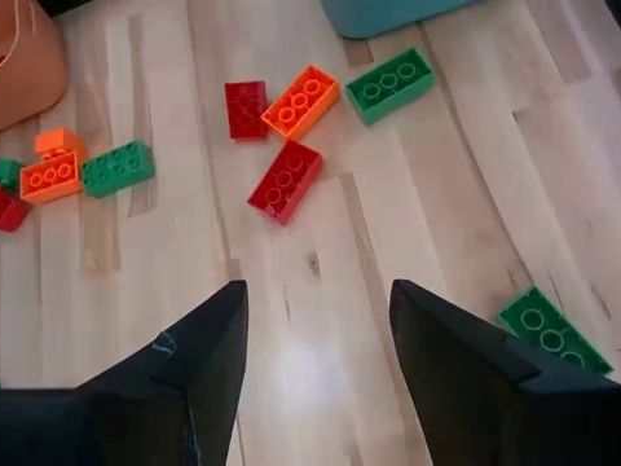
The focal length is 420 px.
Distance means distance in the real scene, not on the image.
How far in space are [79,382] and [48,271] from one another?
11.1cm

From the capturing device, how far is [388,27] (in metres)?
0.364

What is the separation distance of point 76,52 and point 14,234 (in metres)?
0.213

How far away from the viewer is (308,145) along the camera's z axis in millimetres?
366

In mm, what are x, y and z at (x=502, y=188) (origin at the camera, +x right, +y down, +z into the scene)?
(144, -34, 324)

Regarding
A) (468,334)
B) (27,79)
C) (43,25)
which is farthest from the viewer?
(43,25)

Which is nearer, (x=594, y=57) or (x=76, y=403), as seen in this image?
(x=76, y=403)

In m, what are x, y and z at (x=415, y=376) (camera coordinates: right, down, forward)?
(0.023, 0.031, 0.093)

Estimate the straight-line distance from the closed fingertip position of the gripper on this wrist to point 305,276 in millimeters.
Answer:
227

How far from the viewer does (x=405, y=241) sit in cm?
32.8

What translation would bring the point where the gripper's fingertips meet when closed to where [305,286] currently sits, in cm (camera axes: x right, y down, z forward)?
(-0.9, 2.5, 22.5)

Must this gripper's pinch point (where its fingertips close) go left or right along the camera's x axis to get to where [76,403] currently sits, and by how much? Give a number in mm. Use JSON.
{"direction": "left", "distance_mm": 24}

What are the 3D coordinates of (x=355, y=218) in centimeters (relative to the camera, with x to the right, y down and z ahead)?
(3.5, -1.2, 34.1)

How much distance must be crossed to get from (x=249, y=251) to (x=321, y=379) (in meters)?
0.117

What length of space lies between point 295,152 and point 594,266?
0.755 ft

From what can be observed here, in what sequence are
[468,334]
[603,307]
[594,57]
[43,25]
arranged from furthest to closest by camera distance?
[43,25], [594,57], [603,307], [468,334]

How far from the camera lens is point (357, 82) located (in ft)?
1.137

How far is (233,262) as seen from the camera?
1.154ft

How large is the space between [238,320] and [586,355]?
0.864ft

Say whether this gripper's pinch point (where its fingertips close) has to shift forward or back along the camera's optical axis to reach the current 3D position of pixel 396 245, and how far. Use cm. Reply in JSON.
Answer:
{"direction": "forward", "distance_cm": 21.9}

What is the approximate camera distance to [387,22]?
35.8 cm

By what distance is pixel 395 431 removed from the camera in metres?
0.295

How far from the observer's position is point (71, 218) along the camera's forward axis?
0.397 metres

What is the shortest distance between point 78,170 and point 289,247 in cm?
21.8

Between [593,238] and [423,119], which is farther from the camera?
[423,119]

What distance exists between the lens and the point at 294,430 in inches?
12.12

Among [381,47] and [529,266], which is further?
[381,47]
